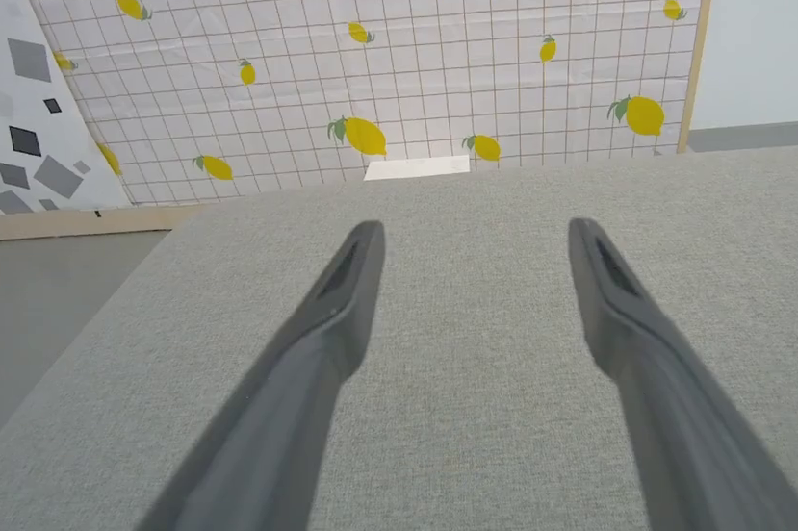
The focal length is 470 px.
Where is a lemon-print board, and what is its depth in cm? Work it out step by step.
Pixel: (307, 32)
Edges: (47, 38), (698, 38)
Size in pixels = 698 − 47 = 651 px
Actual size ≈ 126.9 cm
Distance = focal length × actual size ÷ size in pixels = 470 × 126.9 ÷ 651 = 91.6 cm
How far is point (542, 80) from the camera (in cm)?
94.3
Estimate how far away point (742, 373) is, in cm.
25.7
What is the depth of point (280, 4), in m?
0.86
